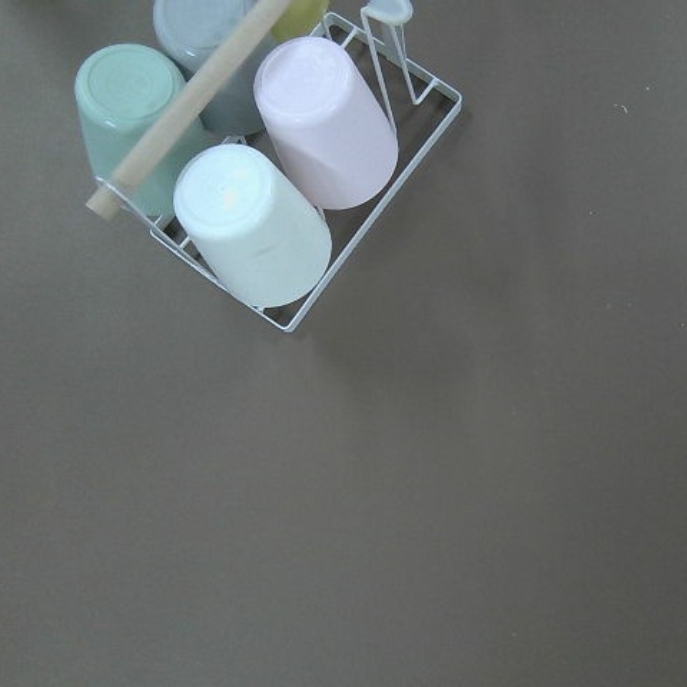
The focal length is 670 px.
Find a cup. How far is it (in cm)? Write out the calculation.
Position in the image: (335, 143)
Edges: (284, 43), (363, 200)
Size in the image = √((363 - 284)² + (200 - 43)²) = 176 px
True size ≈ 9.9 cm
Depth = focal length · true size / size in the image = 670 · 9.9 / 176 = 37.7 cm
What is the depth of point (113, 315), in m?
0.50
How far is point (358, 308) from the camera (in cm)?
49.7
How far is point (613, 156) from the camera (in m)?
0.52
